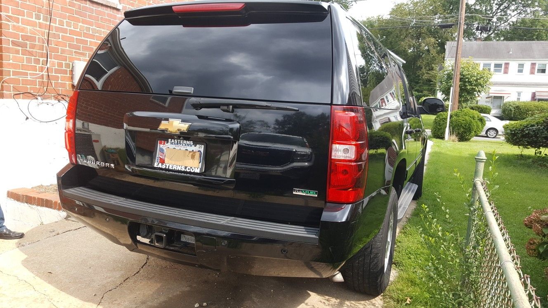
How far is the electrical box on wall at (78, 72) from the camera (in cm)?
545.7
